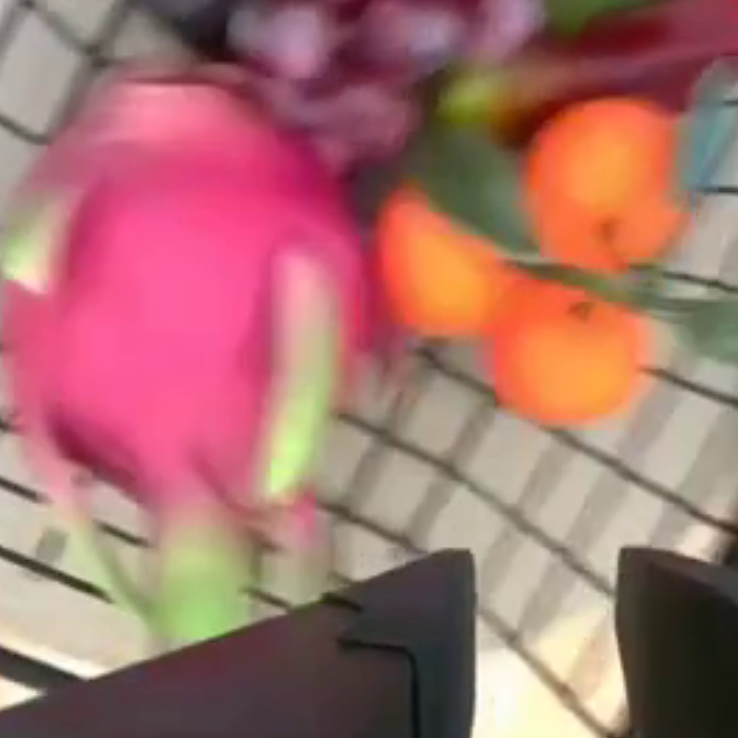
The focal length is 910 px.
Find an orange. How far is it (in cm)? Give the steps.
Position in the image: (602, 157)
Edges: (595, 102), (615, 269)
Size in the image = sqrt((615 - 595)**2 + (269 - 102)**2) = 168 px
Real size ~ 4.1 cm
Depth = focal length * real size / size in the image = 910 * 4.1 / 168 = 22.2 cm
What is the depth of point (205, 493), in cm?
17.3
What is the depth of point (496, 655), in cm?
32.6
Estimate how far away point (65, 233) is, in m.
0.168
